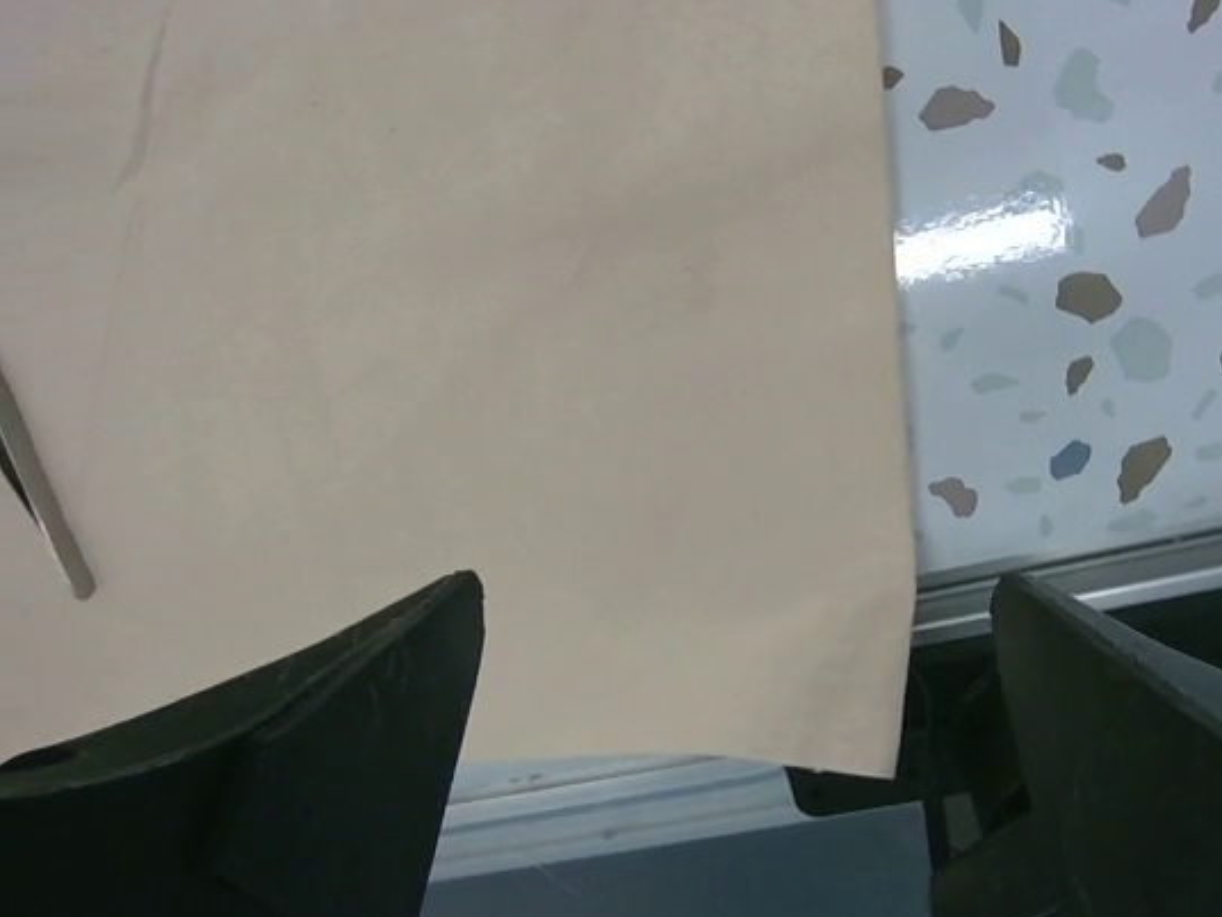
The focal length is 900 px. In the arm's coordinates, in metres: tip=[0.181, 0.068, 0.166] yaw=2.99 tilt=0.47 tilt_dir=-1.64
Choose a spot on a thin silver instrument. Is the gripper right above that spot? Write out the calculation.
Thin silver instrument: at (21, 464)
Spot straight below the gripper: (761, 352)
Gap right in the picture ≈ -0.262 m
Gap up in the picture ≈ -0.041 m
Picture right, in the arm's axes = (cos(yaw), sin(yaw)) = (cos(2.99), sin(2.99)) = (-0.989, 0.151)
Picture up, in the arm's axes = (-sin(yaw), cos(yaw)) = (-0.151, -0.989)
Move = gap right × picture right + gap up × picture up = -0.262 × (-0.989, 0.151) + (-0.041) × (-0.151, -0.989) = (0.265, 0.001) m
Target = tip + move = (0.181, 0.068) + (0.265, 0.001) = (0.446, 0.069) m
Distance to move = √(0.265² + 0.001²) = 0.265 m
Lined up (within 0.02 m)? 0.265 ≥ 0.02, so no
